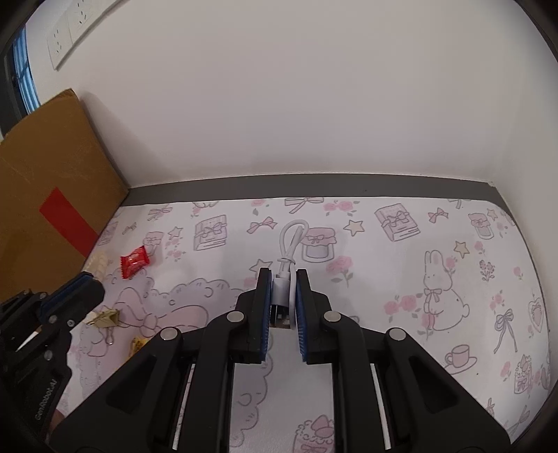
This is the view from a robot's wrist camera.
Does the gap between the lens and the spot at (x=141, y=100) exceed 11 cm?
Yes.
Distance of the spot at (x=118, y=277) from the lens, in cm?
19.2 cm.
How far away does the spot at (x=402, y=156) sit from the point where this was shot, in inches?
8.5 in.
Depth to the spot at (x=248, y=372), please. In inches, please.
4.7 in.
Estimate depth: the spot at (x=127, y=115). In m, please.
0.214 m.
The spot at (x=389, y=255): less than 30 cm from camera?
Yes.
